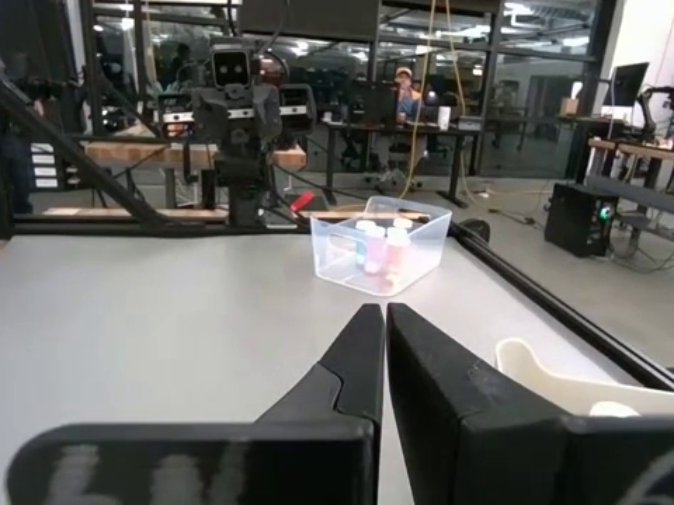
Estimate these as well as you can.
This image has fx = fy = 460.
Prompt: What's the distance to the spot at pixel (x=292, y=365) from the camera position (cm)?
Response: It's roughly 41.4 centimeters from the lens.

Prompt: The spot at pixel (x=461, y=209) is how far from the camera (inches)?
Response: Looks like 173.2 inches.

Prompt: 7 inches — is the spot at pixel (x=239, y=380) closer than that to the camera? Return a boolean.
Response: False

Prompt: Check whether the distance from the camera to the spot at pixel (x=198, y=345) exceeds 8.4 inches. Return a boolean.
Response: True

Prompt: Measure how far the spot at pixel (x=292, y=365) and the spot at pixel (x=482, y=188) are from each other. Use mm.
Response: 4936 millimeters or so.

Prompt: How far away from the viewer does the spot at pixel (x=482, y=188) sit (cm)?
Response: About 499.6 centimeters from the camera.

